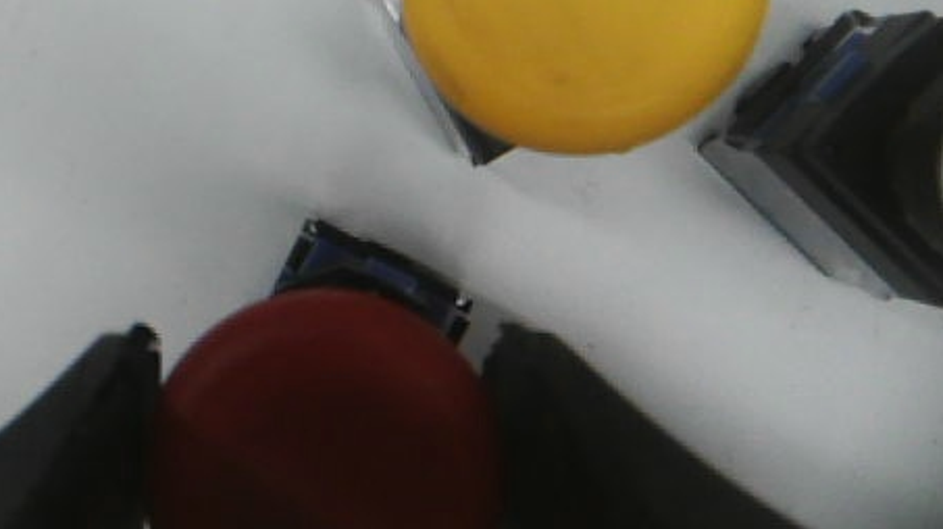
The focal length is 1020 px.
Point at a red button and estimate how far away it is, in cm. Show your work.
Pixel: (327, 471)
Edge pixels: (150, 472), (498, 472)
Apparent size = 498 − 150 = 348 px
Physical size ≈ 3.6 cm
Depth = focal length × physical size / apparent size = 1020 × 3.6 / 348 = 10.6 cm
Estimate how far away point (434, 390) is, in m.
0.11
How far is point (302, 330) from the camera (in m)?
0.11
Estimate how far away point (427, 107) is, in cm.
18.2
